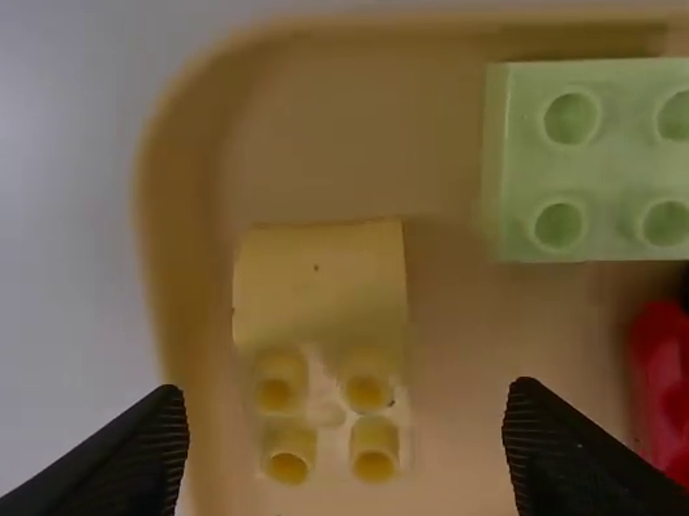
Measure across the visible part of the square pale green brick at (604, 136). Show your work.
True span ≈ 3.2 cm
Opposite edges: (603, 59), (608, 260)
Apparent span = √((608 − 603)² + (260 − 59)²) = 201 px
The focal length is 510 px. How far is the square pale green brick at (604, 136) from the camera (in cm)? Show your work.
Depth = focal length × true span ÷ apparent span = 510 × 3.2 ÷ 201 = 8.1 cm
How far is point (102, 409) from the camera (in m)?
0.126
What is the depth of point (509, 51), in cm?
9.3
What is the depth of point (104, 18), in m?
0.097
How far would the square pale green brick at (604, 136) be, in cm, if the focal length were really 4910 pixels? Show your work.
Depth = focal length × true span ÷ apparent span = 4910 × 3.2 ÷ 201 = 78.2 cm
